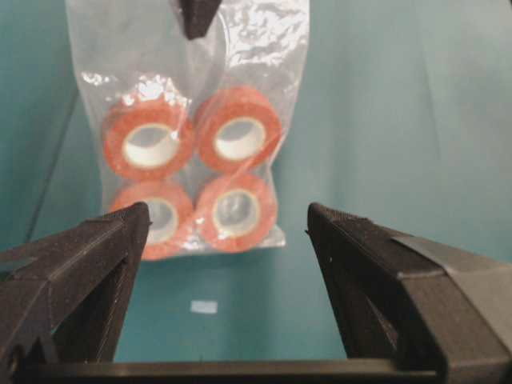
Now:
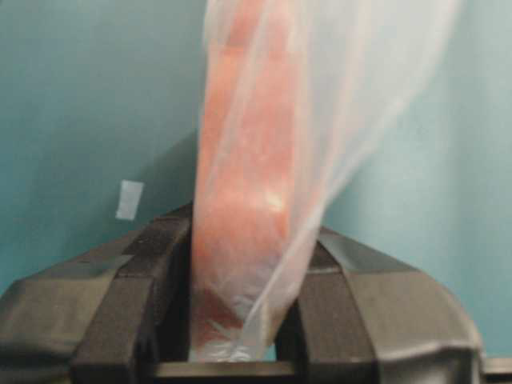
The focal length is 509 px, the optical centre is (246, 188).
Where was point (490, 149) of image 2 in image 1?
[350, 184]
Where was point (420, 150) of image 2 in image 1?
[312, 184]
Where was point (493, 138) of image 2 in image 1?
[352, 179]
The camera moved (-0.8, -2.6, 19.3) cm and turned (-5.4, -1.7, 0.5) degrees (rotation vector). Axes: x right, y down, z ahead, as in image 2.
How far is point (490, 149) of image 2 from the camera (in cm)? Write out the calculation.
In image 1: (350, 184)
Lens distortion: small
Without the rotation = (350, 184) rotated by (5.4, 1.7, -0.5) degrees = (366, 135)
Shift in x = 366 − 490 = -124 px
Pixels from centre = 366 − 246 = 120 px
Depth = (focal length × move right − pixels from centre × move ahead) ÷ shift = (509 × (-0.8) − 120 × 19.3) ÷ (-124) = (-407.2 − 2316) ÷ (-124) = -2723.2 ÷ (-124) = 22.0 cm
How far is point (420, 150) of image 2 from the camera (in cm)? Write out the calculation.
In image 1: (312, 184)
Lens distortion: small
Without the rotation = (312, 184) rotated by (5.4, 1.7, -0.5) degrees = (328, 135)
Shift in x = 328 − 420 = -92 px
Pixels from centre = 328 − 246 = 82 px
Depth = (focal length × move right − pixels from centre × move ahead) ÷ shift = (509 × (-0.8) − 82 × 19.3) ÷ (-92) = (-407.2 − 1582.6) ÷ (-92) = -1989.8 ÷ (-92) = 21.6 cm
